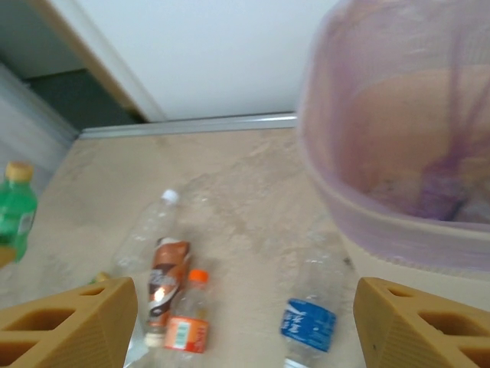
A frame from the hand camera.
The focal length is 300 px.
- If a divider were set up midway between the green bottle located at (17, 197) and the orange cap located at (197, 275), which compartment would the green bottle located at (17, 197) end up in, from the camera's view: right or left?
= left
- Seen from the camera, is the motion right or left when the hand shifts sideways from where the green bottle located at (17, 197) is to where the brown-label bottle located at (172, 253) is?
= right
- Tearing strips off a print of this image starting at its bottom, which of the brown-label bottle located at (172, 253) or the green bottle located at (17, 197) is torn away first?
= the brown-label bottle
- Counting everything to the gripper's left as seen by the camera, is the brown-label bottle located at (172, 253) one of the things counted?
= yes
